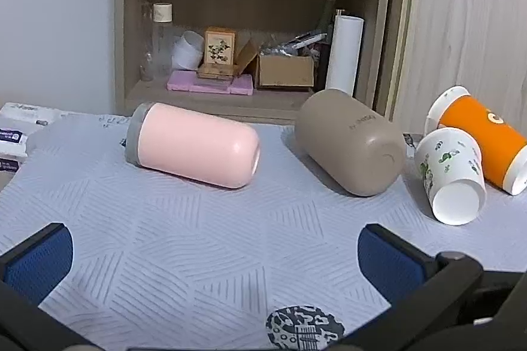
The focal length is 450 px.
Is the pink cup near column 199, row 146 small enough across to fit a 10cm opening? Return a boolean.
True
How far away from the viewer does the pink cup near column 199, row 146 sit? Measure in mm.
The depth of the pink cup near column 199, row 146 is 393mm.
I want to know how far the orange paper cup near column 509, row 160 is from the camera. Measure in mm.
Seen from the camera, the orange paper cup near column 509, row 160 lies at a depth of 399mm.
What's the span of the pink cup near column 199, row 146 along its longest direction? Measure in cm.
The object referred to as the pink cup near column 199, row 146 is roughly 12.0cm long.
